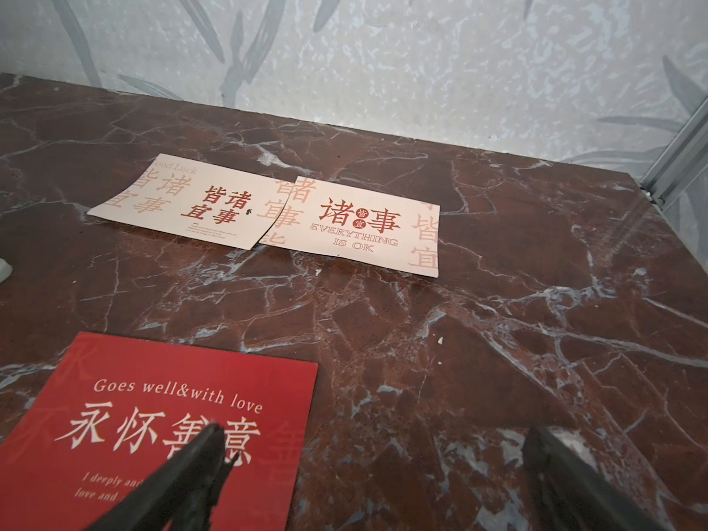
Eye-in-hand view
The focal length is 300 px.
<question>Is the gap between the camera and the spot at pixel <70, 242> smaller than 10cm?</question>
<answer>no</answer>
<question>Determine whether the spot at pixel <458, 397> is located at a distance greater than 30cm from the camera.</question>
<answer>no</answer>
<question>How far is the spot at pixel <557, 428> from where the picture was taken? I need it in cm.</question>
<answer>16.6cm</answer>
